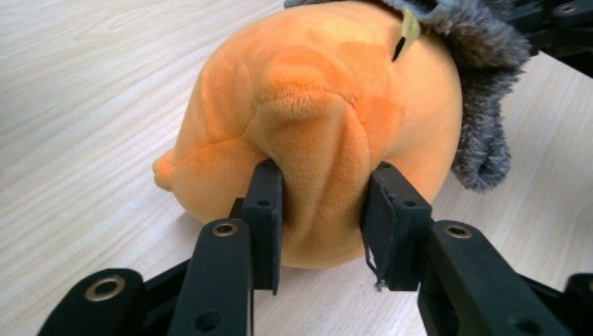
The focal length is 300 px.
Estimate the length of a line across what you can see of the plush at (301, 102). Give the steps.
Actual size ≈ 10.2 cm
Edge pixels: (212, 55), (443, 177)
Size in the image = √((443 − 212)² + (177 − 55)²) = 261 px
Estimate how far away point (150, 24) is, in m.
0.254
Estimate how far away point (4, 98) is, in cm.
19.3
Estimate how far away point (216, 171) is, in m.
0.110
